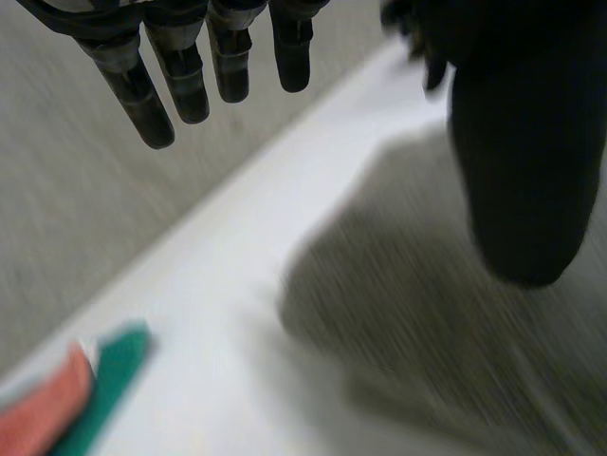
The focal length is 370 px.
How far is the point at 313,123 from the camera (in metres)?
0.652

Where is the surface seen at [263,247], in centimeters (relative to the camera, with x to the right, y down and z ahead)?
(-4.2, 1.6, 37.7)

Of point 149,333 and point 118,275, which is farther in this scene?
point 118,275

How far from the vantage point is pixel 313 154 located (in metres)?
0.517

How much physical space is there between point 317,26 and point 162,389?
73.4 cm

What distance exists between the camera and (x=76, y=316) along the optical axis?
57.8 centimetres

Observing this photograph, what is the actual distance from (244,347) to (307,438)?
9.7 centimetres

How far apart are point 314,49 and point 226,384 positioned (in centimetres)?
70.5

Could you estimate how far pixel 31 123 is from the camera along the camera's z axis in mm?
527

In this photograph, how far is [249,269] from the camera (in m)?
0.356

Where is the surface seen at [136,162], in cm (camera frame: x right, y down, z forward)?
(-27.6, -11.2, 60.7)

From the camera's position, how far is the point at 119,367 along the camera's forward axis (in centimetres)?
31.5

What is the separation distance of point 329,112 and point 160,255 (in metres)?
0.371

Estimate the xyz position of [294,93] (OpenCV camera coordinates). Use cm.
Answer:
(-2.0, -27.8, 75.0)

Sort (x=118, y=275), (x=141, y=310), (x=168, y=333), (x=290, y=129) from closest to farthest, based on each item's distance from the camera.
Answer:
1. (x=168, y=333)
2. (x=141, y=310)
3. (x=118, y=275)
4. (x=290, y=129)

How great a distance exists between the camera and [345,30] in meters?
0.797

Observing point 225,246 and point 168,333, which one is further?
point 225,246

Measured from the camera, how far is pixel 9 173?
52.0 centimetres

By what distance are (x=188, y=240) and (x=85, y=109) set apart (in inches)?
10.10

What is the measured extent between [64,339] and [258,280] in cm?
37.0

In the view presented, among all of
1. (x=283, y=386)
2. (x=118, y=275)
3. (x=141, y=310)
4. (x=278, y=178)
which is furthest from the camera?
(x=118, y=275)

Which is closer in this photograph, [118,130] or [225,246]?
[225,246]

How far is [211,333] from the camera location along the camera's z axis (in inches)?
12.07
